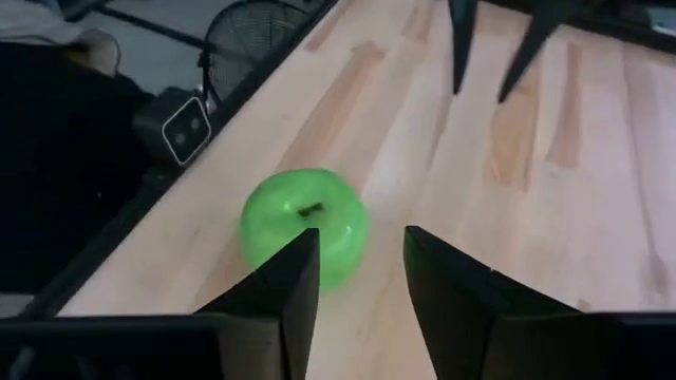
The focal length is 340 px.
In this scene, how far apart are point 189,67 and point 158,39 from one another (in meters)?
0.296

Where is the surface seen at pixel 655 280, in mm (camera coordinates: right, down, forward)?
(245, 71, 261)

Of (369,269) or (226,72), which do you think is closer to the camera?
(369,269)

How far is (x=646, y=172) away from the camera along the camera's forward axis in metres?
0.325

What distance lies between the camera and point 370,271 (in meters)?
0.247

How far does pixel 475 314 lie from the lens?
63 millimetres

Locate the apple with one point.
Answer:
(304, 226)

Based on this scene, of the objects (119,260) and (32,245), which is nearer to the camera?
(119,260)

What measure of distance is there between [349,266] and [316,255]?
0.359ft

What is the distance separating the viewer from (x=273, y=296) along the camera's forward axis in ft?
0.210

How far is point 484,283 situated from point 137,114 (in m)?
0.256

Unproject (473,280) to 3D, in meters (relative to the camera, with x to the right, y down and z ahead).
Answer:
(0.028, 0.019, 0.070)

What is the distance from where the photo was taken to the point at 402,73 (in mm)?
382

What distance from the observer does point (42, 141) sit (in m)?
0.487

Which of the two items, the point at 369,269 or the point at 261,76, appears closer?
the point at 369,269

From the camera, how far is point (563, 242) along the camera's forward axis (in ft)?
0.897

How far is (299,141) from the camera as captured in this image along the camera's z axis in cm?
31.2

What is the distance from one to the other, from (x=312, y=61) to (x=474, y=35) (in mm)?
222
